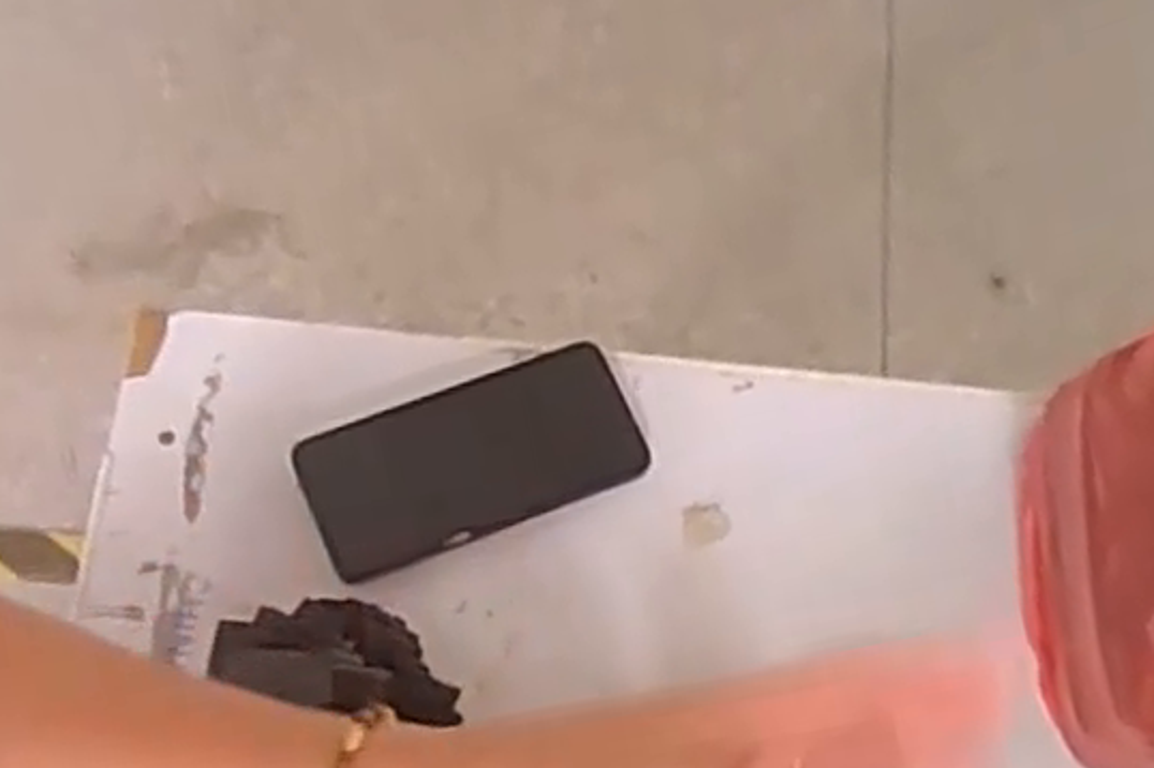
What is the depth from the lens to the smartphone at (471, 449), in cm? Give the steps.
Edges: (312, 519), (629, 401)
True size parallel to the image plane ≈ 16.7 cm
Apparent size = √((629 − 312)² + (519 − 401)²) = 338 px
Focal length ≈ 1460 px
Depth = focal length × true size / apparent size = 1460 × 16.7 / 338 = 72.1 cm
